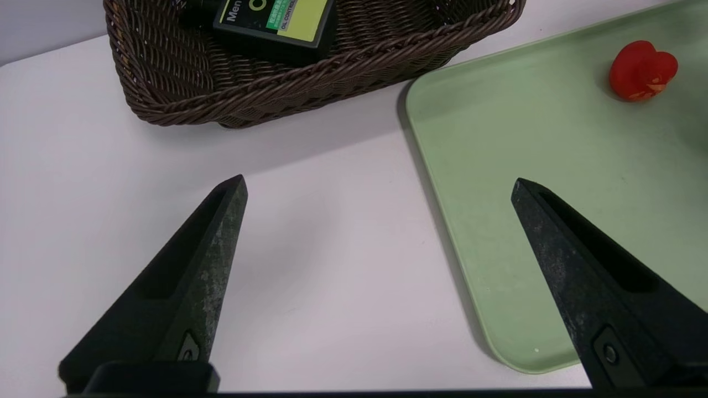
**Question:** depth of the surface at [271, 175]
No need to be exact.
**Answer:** 33cm

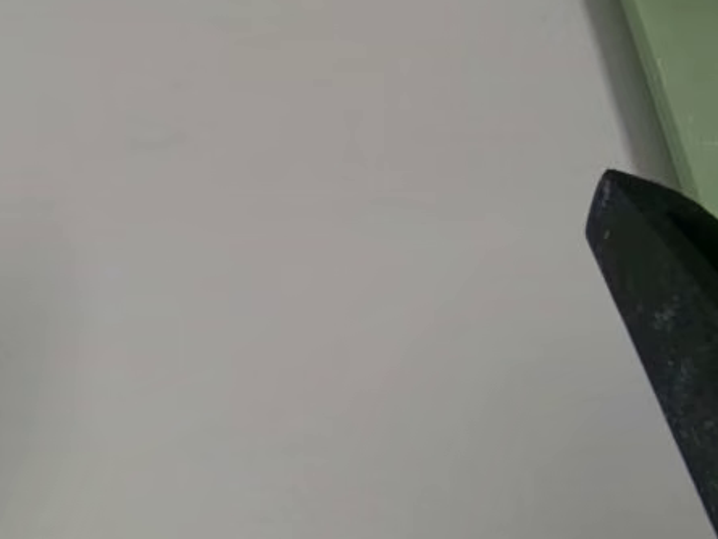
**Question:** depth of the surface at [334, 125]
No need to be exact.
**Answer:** 33cm

